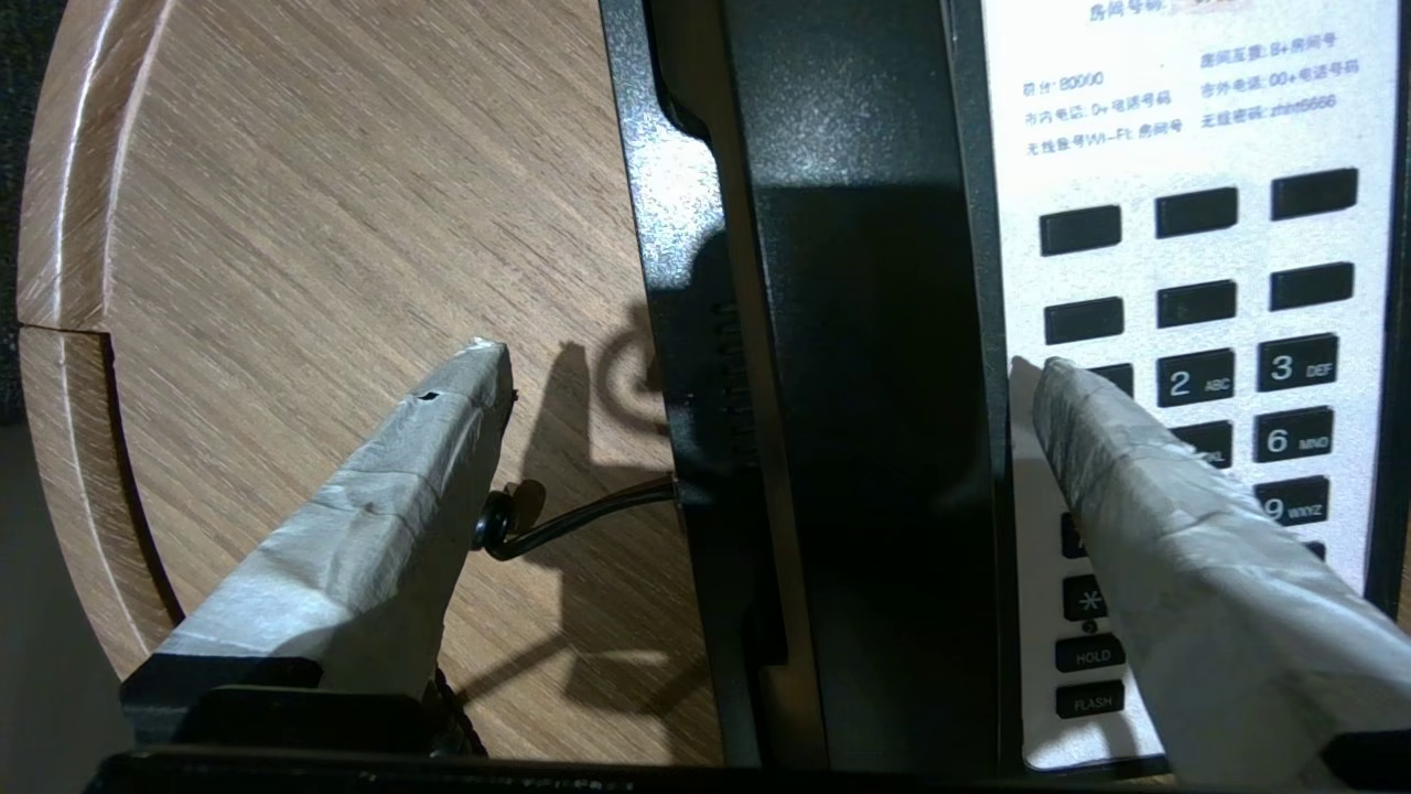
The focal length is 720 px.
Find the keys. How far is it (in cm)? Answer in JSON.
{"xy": [1197, 381], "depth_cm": 13.6}
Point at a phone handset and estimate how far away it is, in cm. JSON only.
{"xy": [872, 385], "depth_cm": 11.5}
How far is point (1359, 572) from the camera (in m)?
0.143
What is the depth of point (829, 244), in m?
0.111
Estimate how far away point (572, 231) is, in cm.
18.5
